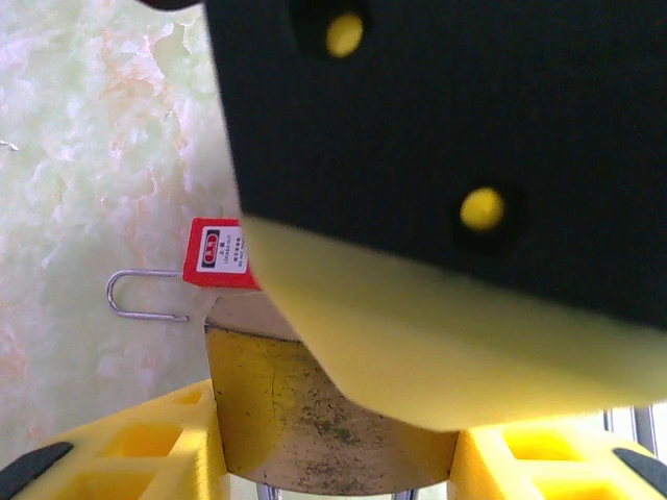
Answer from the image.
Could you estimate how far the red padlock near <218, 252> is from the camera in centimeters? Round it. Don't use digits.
Twenty-three centimetres
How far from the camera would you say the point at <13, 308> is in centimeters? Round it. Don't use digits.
Twenty-seven centimetres
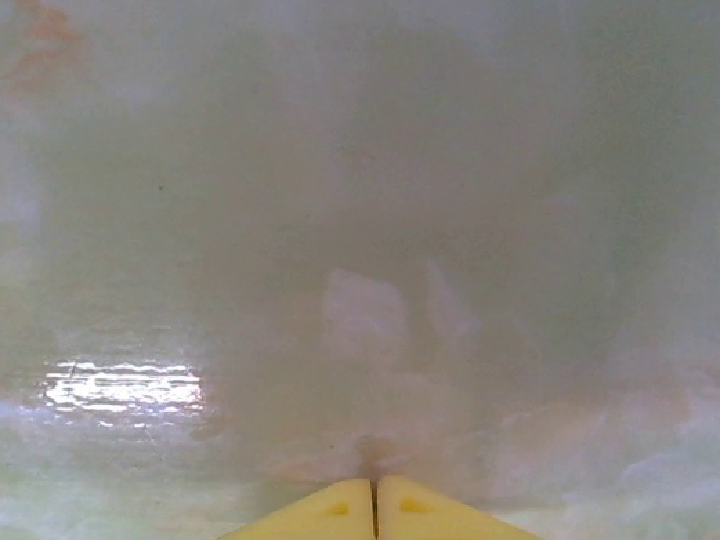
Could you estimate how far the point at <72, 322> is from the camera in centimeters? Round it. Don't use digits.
Eight centimetres
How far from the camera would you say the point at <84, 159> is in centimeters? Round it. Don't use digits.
Seven centimetres
